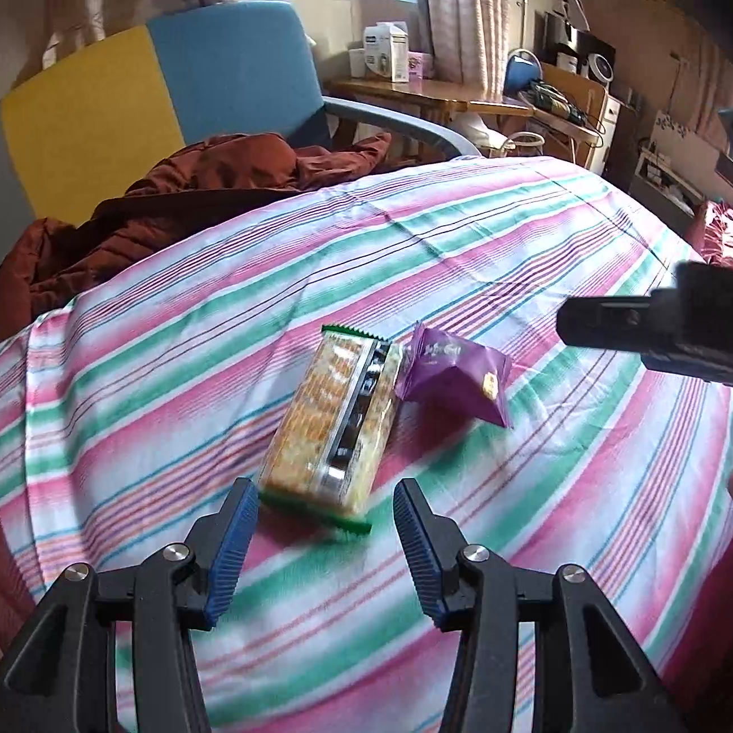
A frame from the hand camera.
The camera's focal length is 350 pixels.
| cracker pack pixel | 332,423 |
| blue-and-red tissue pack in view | No |
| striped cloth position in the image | 529,270 |
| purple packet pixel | 451,367 |
